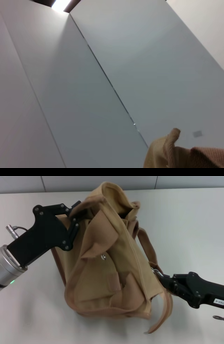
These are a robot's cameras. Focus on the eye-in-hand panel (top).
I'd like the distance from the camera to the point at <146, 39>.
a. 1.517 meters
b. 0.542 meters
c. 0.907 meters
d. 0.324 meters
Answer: c.
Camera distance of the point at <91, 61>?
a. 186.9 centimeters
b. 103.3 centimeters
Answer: b.
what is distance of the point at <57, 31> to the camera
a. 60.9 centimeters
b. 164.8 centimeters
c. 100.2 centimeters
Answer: c.
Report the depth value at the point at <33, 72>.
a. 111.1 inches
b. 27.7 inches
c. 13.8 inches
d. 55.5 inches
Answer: b.
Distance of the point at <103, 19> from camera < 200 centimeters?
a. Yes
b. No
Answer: a.
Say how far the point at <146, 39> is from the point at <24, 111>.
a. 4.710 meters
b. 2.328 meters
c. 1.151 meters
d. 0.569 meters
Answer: d.
